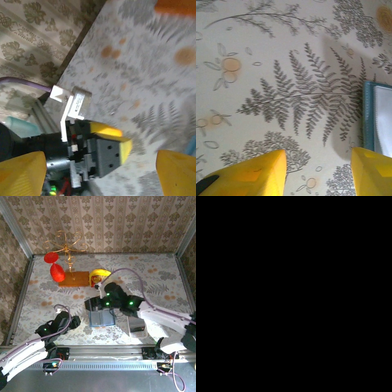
Exercise: find the lateral displacement from the fingertips to the card holder @ <368, 118>. [inches]
Right by 2.1 inches.
How far does the camera sit from the card holder @ <368, 118> in inches?
Around 6.6 inches.
